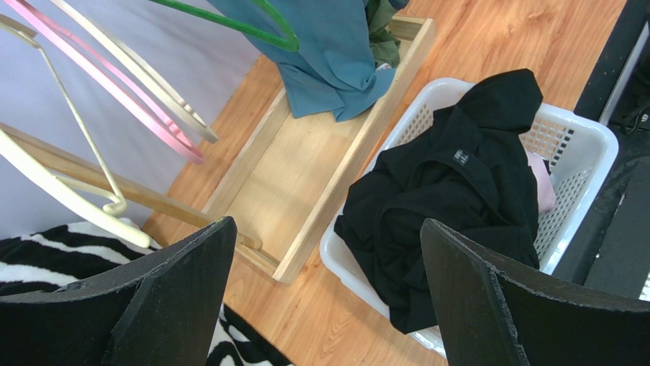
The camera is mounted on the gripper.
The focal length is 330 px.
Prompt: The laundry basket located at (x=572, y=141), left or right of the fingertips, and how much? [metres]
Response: 0.326 m right

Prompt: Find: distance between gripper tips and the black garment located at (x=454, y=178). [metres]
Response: 0.281 m

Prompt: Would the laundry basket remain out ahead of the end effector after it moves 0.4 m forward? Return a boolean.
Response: false

